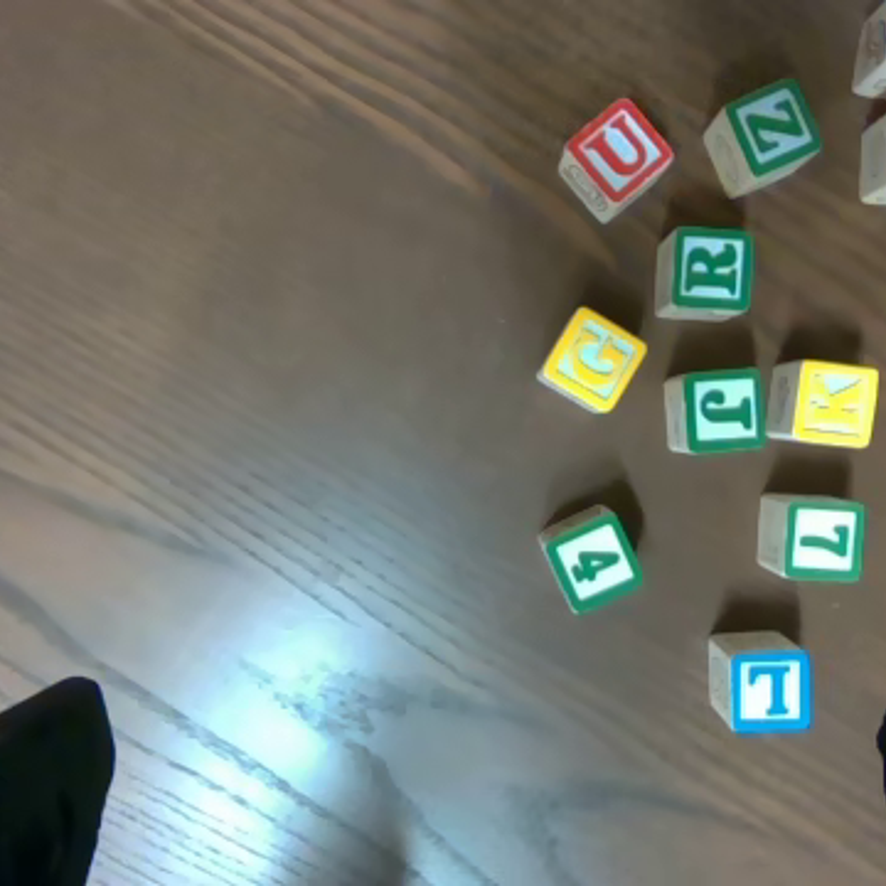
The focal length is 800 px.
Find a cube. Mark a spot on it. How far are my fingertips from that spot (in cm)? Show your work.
Where the fingertips would meet: at (482, 727), depth ≈ 9.5 cm
Cube: at (761, 136), depth ≈ 29.7 cm
Ahead = object depth - fingertip depth = 29.7 - 9.5 = 20.2 cm
Right of the fingertips ≈ 10.2 cm
Down from the fingertips ≈ -14.8 cm
Straight-line distance = √(ahead² + right² + down²) = √(20.2² + 10.2² + (-14.8)²) = 27.0 cm
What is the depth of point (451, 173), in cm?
32.6
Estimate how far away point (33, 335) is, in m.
0.33
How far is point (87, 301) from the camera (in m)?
0.33
